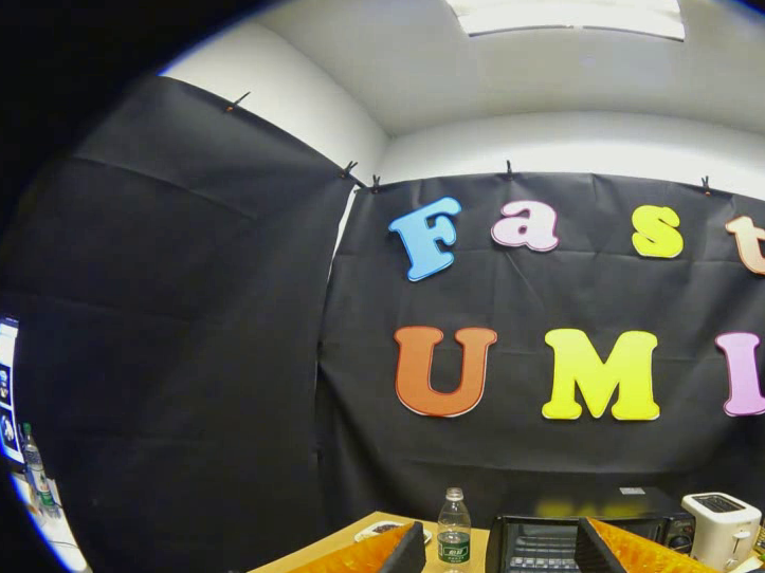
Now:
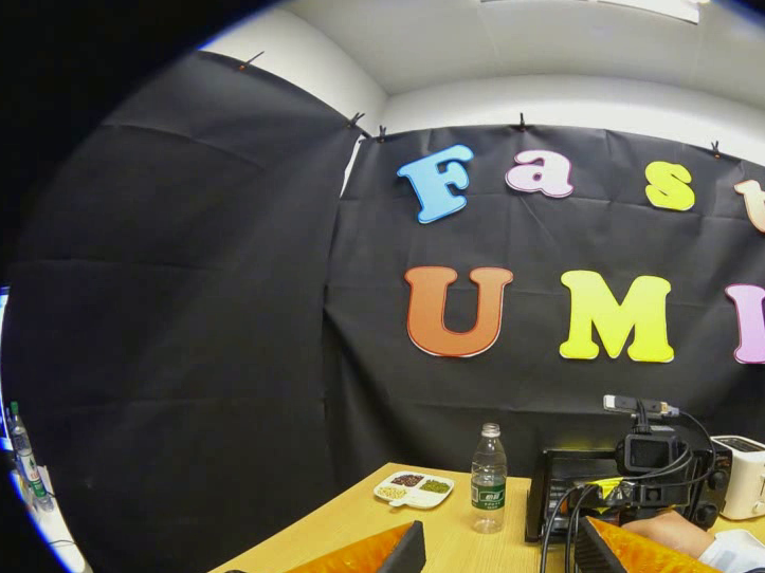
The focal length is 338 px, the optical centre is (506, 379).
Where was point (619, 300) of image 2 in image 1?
[603, 358]
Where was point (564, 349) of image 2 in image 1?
[547, 410]
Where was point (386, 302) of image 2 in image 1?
[376, 361]
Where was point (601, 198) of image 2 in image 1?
[586, 249]
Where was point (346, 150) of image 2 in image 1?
[340, 202]
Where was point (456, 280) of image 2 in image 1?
[442, 341]
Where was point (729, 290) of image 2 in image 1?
[719, 340]
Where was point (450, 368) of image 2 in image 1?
[436, 427]
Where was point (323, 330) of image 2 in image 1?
[317, 384]
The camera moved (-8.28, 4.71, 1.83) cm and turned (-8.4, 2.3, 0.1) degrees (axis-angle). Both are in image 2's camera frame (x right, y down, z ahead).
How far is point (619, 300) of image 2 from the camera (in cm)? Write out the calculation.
Match in image 1: (603, 358)
Lens distortion: too large to triangulate
Estimated depth ≈ 90.3 cm
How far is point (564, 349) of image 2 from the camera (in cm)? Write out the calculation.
Match in image 1: (547, 410)
Lens distortion: small
With the camera's turn undone = (547, 410) rotated by (8.4, -2.3, -0.1) degrees = (533, 360)
Disparity in x = 533 - 564 = -31 px
Pixels from centre = 533 - 506 = 27 px
Depth = (focal length * move right - pixels from centre * move ahead) / disparity = (338 * (-8.28) - 27 * 1.83) / (-31) = (-2798.64 - 49.41) / (-31) = -2848.05 / (-31) = 91.9 cm
